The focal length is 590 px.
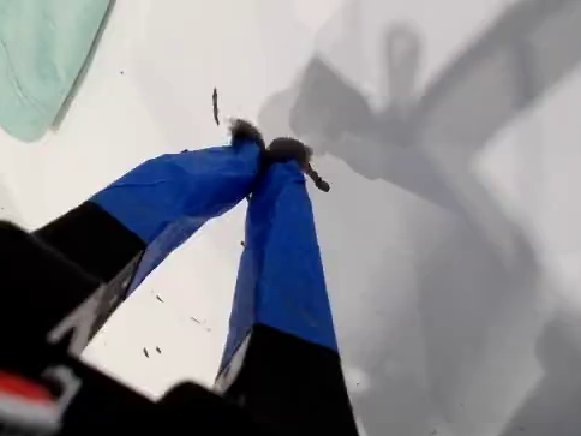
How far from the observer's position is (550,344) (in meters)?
0.143

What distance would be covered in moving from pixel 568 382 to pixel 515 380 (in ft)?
0.039

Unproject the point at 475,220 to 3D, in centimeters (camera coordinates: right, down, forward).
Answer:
(4.4, 0.1, 14.4)

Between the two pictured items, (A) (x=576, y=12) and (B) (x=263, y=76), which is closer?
(A) (x=576, y=12)

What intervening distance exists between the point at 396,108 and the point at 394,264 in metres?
0.042

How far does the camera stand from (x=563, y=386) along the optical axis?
0.144 metres

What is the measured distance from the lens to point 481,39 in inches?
5.20

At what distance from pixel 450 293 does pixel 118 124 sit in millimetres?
129

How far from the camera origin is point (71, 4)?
0.655ft

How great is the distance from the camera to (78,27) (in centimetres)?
20.2

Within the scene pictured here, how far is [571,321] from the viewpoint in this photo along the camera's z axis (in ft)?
0.455

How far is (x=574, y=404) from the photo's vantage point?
0.144 meters

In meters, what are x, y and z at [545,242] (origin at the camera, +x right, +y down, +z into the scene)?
(0.057, 0.005, 0.137)

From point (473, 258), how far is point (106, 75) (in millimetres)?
141

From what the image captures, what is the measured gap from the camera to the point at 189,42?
181 mm

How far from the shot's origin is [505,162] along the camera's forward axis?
0.136 m

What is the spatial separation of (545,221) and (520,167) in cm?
1.3

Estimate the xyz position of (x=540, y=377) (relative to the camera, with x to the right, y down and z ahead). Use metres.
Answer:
(0.060, 0.038, 0.147)

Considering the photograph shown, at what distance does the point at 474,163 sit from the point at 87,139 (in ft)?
0.488
